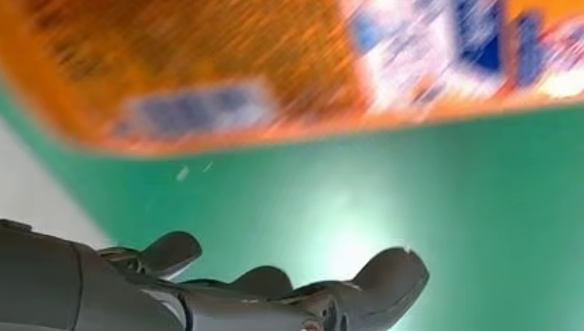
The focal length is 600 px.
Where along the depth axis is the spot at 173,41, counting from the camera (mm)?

~114 millimeters.

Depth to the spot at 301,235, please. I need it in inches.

~13.5 inches.

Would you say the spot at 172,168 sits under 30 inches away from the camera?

Yes.

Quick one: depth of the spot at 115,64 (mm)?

~120 millimeters.

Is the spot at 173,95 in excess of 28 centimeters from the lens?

No.

